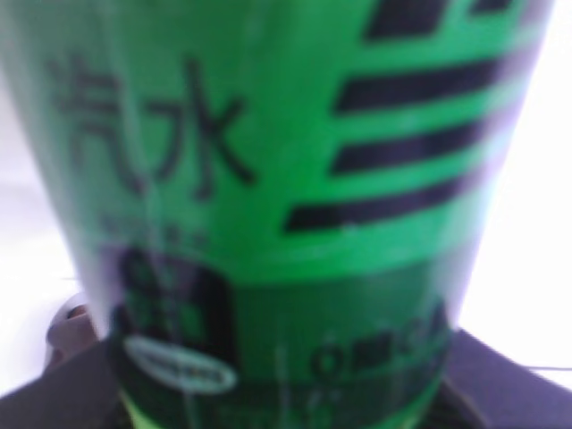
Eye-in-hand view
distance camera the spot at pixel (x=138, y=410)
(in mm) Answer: The depth is 61 mm.
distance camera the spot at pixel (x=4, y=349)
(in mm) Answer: The camera is 229 mm from the spot at pixel (x=4, y=349).
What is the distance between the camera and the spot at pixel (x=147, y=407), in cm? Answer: I'd say 6.4 cm.
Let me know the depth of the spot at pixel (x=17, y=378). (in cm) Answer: 23.9 cm from the camera.
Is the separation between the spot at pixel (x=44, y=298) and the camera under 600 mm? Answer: Yep.
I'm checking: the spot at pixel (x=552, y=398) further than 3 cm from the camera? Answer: Yep.
